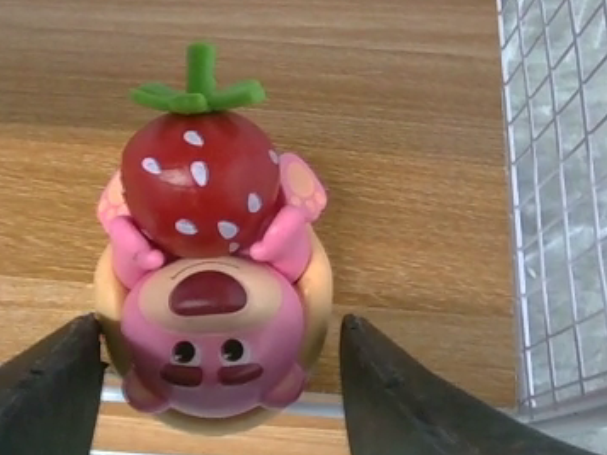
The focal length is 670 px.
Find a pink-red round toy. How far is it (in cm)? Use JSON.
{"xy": [213, 279], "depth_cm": 12.7}
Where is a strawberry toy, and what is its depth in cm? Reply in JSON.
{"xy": [201, 175], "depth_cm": 12.1}
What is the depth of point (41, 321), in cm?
16.4
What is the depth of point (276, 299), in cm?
12.9
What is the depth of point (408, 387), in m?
0.099
